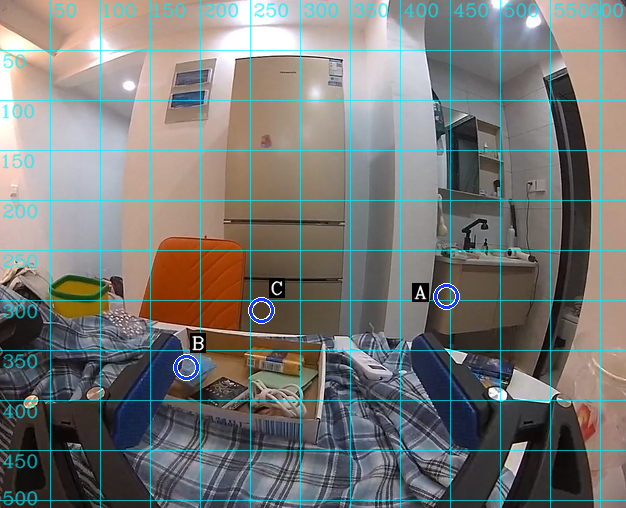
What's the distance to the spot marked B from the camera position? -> Approximately 10.5 inches.
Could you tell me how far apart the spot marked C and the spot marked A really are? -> Approximately 38.1 inches.
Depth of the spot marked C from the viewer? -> Approximately 46.9 inches.
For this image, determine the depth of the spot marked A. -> Approximately 53.1 inches.
